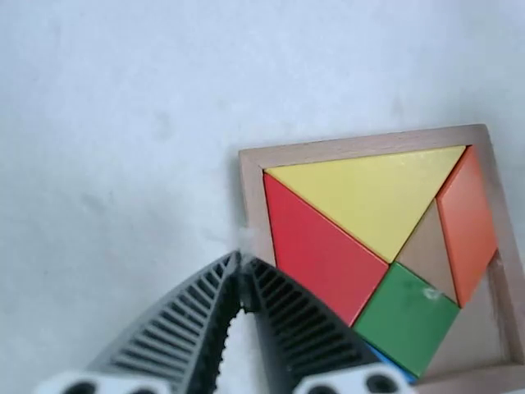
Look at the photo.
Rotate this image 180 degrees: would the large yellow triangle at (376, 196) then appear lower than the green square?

yes

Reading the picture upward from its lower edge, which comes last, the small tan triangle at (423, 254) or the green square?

the small tan triangle

